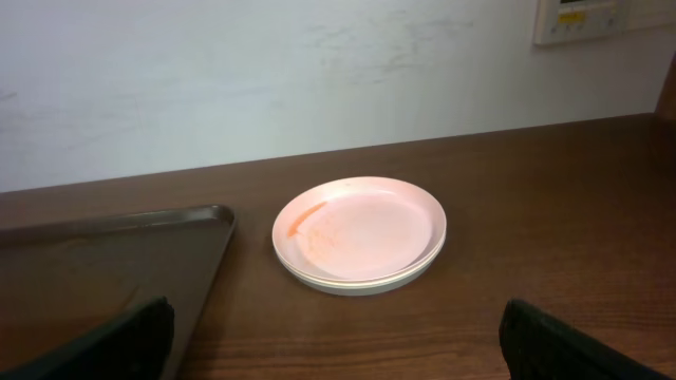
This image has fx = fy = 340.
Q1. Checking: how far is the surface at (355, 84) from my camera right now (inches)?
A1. 22.5

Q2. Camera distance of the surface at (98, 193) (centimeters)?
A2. 58.7

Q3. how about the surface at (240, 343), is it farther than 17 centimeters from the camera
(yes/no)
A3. Yes

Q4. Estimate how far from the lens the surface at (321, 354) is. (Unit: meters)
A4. 0.270

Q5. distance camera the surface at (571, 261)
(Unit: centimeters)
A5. 32.3

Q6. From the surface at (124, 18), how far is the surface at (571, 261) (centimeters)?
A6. 66.4

